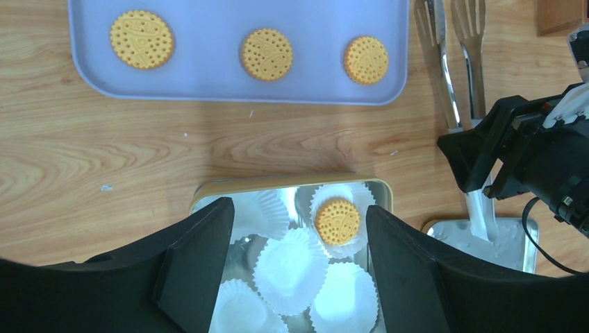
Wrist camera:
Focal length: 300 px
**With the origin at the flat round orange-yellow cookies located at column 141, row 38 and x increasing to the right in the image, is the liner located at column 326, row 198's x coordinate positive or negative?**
positive

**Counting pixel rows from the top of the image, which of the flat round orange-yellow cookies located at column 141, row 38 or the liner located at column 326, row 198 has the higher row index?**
the liner

